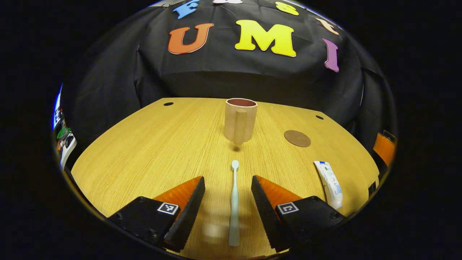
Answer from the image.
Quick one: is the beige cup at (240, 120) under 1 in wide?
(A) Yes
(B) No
(B) No

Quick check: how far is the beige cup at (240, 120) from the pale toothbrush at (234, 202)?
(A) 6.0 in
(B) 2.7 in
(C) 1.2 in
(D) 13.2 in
(A) 6.0 in

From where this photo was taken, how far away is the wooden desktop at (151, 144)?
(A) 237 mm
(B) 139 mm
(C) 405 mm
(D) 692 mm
(A) 237 mm

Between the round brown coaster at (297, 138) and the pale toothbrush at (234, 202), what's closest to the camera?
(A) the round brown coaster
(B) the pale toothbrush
(B) the pale toothbrush

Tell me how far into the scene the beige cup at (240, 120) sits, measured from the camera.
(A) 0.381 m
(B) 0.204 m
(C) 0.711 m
(B) 0.204 m

